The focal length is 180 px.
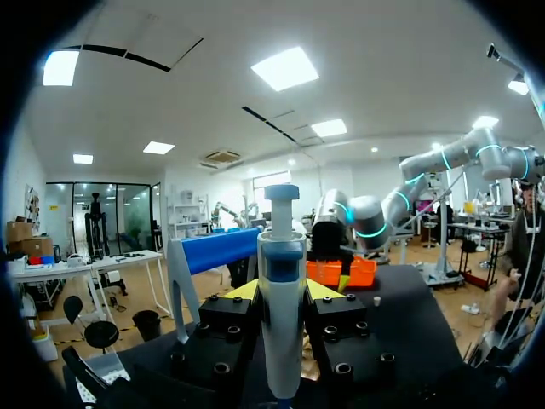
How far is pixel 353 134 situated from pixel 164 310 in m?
4.46

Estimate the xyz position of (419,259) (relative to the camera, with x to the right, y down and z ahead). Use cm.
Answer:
(270.9, 90.6, 269.7)

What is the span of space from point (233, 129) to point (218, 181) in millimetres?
3042

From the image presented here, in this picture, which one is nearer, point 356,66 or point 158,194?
point 356,66

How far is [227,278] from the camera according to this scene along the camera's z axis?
293.7cm

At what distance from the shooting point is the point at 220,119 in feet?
8.38

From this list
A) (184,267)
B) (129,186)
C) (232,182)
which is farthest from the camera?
(232,182)

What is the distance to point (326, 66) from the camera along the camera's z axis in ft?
4.94

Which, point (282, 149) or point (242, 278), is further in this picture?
point (282, 149)

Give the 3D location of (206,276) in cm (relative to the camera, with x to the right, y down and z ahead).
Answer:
(-137.8, 117.2, 300.9)

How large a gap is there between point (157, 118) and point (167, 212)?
9.275ft

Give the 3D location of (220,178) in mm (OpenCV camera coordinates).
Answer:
(-2048, -1185, 5870)

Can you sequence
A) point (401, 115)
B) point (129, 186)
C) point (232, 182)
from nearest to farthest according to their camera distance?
point (401, 115) < point (129, 186) < point (232, 182)

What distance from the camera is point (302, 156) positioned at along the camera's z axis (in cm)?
467.9

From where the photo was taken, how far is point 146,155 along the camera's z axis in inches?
127.59

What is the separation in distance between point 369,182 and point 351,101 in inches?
128.32

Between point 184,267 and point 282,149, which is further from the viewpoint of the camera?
point 282,149

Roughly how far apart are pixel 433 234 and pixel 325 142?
11.993ft

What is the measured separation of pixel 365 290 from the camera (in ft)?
1.91

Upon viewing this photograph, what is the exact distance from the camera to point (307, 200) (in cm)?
580.3

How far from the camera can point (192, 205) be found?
15.178 ft

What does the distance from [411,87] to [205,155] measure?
4.50 metres

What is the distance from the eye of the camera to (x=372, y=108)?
2332 millimetres
